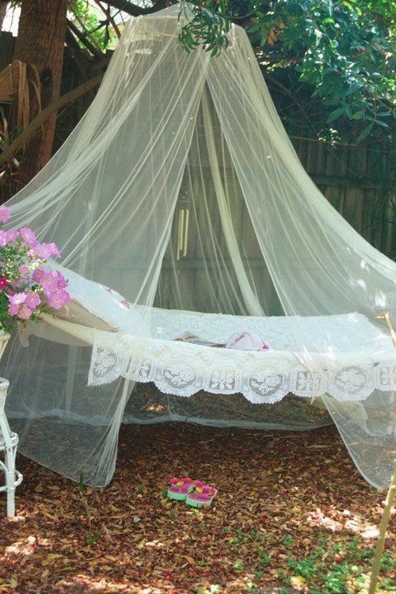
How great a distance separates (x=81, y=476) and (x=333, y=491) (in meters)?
1.10

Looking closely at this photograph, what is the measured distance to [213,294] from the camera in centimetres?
443

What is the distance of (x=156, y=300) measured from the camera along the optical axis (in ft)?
14.2

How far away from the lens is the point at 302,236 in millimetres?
3719

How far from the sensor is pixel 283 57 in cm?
460

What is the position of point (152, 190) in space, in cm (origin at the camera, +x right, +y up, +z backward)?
(-22, 51, -359)

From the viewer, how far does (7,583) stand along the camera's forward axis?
2.40m

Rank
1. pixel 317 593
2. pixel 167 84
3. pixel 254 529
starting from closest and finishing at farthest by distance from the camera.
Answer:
pixel 317 593, pixel 254 529, pixel 167 84

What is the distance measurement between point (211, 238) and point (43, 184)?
1194 millimetres

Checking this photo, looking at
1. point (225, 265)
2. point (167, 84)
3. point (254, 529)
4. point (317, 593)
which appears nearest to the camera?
point (317, 593)

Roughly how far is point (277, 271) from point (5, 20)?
260 centimetres

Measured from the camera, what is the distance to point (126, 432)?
3.90 m

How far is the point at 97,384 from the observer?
3189mm

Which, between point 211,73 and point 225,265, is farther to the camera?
point 225,265

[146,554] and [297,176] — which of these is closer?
[146,554]

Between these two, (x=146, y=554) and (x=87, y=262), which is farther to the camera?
(x=87, y=262)

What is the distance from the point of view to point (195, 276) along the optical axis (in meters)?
4.40

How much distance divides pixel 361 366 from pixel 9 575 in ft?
5.49

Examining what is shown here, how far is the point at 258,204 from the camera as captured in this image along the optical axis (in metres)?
3.71

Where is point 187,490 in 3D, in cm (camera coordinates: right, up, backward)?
(-4, -81, -317)

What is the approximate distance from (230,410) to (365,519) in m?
1.22

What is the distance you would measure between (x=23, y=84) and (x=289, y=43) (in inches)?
54.0

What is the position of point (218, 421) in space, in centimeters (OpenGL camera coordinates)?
(11, -66, -403)
